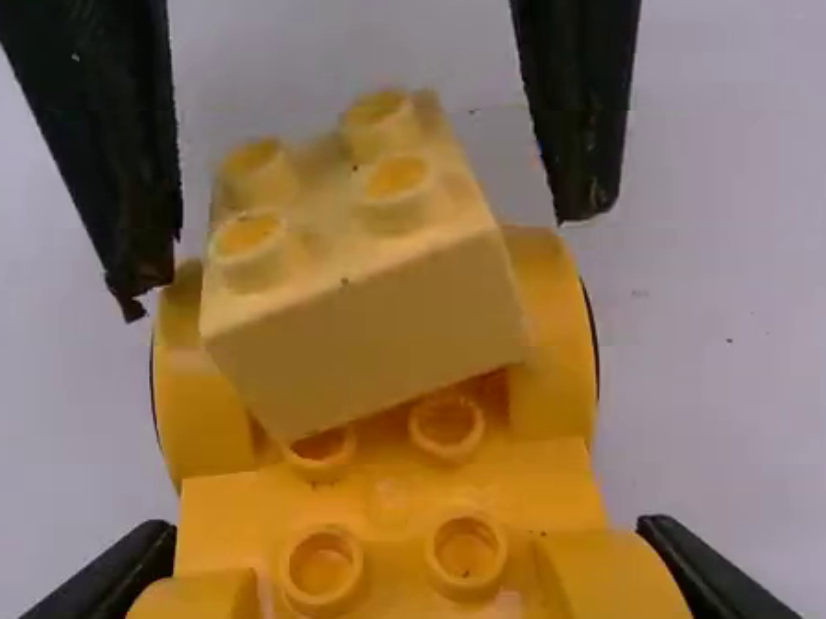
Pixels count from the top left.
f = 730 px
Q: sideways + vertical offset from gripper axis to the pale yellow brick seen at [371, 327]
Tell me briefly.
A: Translate 0 centimeters left and 4 centimeters up.
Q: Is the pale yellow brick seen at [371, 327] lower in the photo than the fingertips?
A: No.
